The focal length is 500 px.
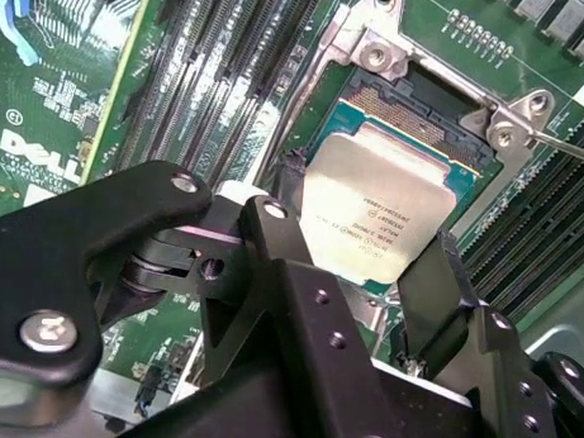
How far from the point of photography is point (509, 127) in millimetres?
145

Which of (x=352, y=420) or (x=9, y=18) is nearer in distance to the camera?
(x=352, y=420)

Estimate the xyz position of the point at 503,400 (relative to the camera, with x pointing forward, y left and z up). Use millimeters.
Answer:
(86, -38, -33)

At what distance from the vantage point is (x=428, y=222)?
14.8 cm

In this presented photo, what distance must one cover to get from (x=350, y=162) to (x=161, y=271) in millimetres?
61

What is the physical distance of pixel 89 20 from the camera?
5.82 inches

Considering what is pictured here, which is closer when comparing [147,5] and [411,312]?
[147,5]

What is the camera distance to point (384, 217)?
14.8 centimetres

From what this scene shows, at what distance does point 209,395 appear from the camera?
0.225ft

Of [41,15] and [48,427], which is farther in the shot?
[41,15]

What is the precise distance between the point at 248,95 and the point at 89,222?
0.080 m

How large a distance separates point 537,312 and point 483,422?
121mm

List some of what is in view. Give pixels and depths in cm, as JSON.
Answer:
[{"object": "cpu", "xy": [379, 205], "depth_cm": 14.6}]

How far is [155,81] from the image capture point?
15.2cm

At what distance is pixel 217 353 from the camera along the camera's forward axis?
0.104 m

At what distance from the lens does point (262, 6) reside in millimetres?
141

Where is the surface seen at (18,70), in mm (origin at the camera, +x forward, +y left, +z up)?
(157, 82, 44)

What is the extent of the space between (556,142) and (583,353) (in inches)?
3.24
